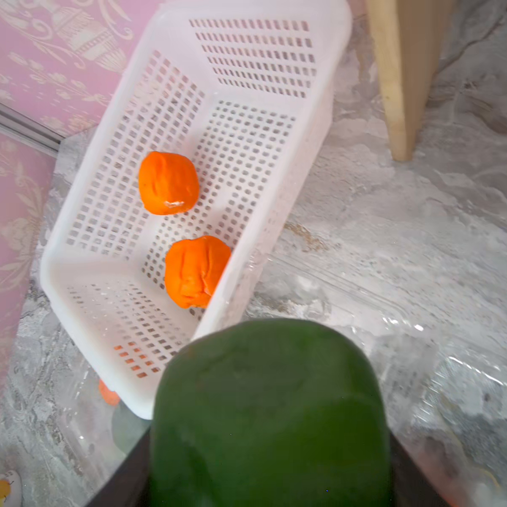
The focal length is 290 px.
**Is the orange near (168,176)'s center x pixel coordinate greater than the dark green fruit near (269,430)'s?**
no

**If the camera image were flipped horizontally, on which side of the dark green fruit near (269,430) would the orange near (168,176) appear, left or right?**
right

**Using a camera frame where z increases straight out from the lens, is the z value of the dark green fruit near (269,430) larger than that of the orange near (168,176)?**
no

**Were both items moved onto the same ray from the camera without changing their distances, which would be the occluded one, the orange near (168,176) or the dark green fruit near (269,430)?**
the orange

